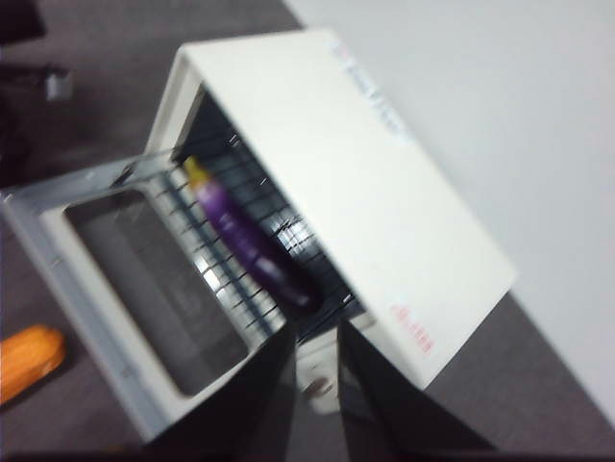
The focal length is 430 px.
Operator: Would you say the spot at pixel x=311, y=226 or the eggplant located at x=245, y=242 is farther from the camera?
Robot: The eggplant located at x=245, y=242 is the farther one.
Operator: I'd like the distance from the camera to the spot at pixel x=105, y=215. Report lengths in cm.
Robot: I'd estimate 48.9 centimetres.
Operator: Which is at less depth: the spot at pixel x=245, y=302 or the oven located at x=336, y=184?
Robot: The nearer one is the oven located at x=336, y=184.
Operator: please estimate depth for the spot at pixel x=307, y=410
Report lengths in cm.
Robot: Roughly 50.0 centimetres.
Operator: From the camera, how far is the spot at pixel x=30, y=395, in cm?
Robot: Looks like 38.1 centimetres.
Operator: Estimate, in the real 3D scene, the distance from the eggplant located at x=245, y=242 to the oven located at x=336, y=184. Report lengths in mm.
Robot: Close to 108 millimetres.
